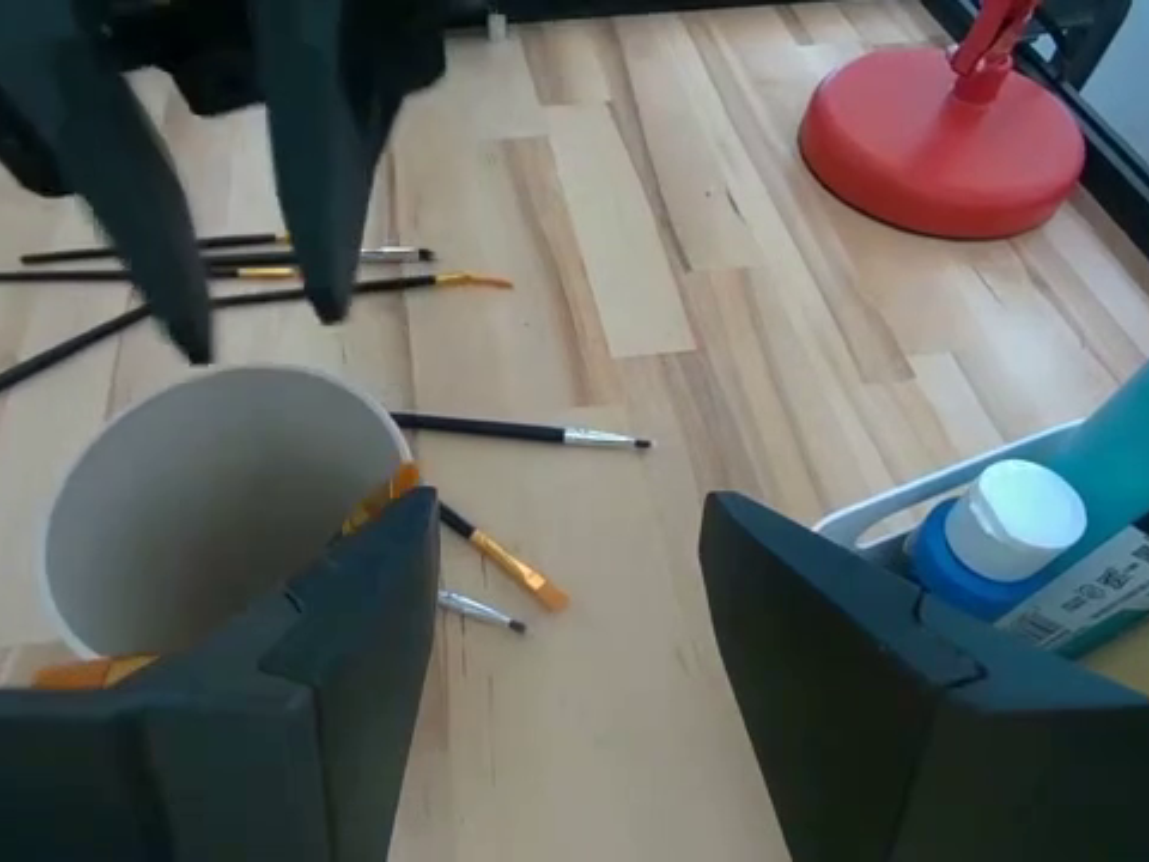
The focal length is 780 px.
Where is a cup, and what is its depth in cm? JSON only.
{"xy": [214, 489], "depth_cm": 21.9}
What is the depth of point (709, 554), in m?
0.103
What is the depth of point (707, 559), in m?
0.105
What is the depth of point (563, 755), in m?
0.262
